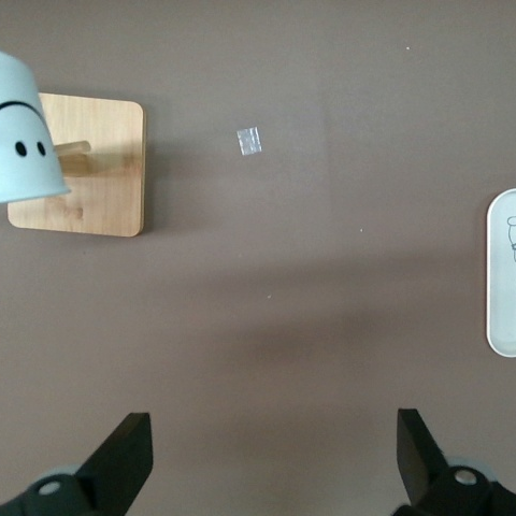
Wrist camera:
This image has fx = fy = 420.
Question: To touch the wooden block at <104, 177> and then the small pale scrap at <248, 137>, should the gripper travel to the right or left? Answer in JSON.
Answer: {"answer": "right"}

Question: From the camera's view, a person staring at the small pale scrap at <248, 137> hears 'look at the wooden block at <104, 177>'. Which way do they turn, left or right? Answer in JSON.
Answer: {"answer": "left"}

